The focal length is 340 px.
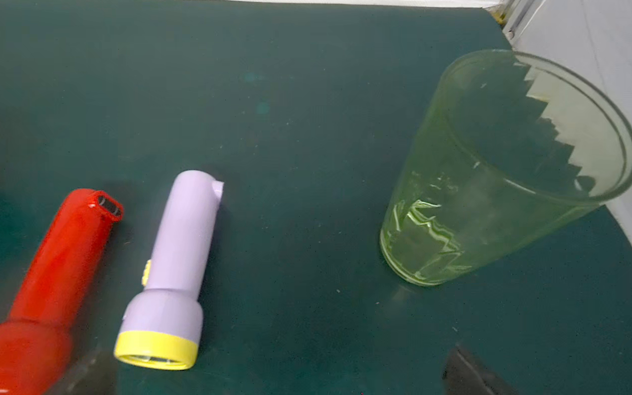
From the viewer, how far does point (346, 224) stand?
0.938 feet

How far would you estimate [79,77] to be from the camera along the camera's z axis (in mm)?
319

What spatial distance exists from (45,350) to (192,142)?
0.183 meters

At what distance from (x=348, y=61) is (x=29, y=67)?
349mm

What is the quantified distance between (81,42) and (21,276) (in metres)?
0.257

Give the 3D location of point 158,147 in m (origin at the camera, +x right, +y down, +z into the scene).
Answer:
(-0.145, -0.043, 0.293)

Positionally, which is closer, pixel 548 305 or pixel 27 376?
pixel 27 376

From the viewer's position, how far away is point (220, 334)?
0.228m

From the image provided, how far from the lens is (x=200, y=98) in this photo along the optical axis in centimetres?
33.1

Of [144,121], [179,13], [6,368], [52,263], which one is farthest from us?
[179,13]

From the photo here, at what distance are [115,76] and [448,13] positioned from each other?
432 millimetres

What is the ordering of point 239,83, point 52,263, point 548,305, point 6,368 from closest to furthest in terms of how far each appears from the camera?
point 6,368 → point 52,263 → point 548,305 → point 239,83

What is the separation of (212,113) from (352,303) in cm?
20.8

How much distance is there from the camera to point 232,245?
0.853 feet

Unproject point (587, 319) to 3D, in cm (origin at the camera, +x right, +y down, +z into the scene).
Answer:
(19.4, 8.2, 28.0)

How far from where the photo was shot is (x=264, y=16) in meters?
0.415

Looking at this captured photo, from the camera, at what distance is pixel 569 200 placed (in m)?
0.153

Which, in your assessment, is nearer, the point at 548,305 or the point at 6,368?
the point at 6,368

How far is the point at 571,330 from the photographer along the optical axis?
0.273 meters

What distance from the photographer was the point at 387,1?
0.460m

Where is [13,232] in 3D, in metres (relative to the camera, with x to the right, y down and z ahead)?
(-0.234, 0.026, 0.234)

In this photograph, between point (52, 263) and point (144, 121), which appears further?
point (144, 121)

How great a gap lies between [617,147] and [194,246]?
0.738 ft
